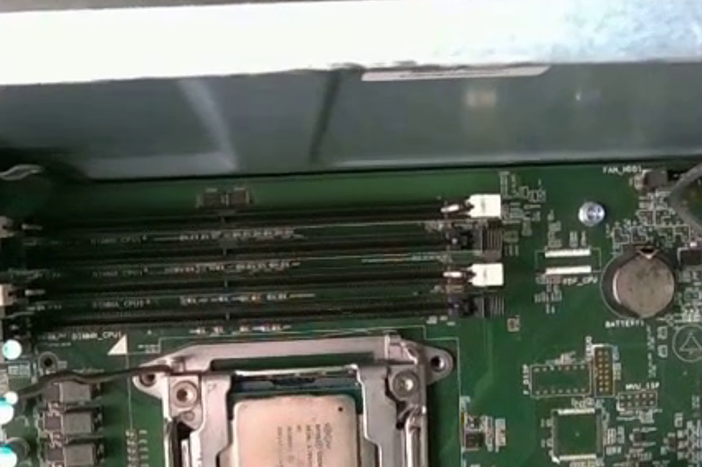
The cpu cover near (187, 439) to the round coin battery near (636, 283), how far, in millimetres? 152 mm
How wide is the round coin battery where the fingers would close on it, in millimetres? 23 mm
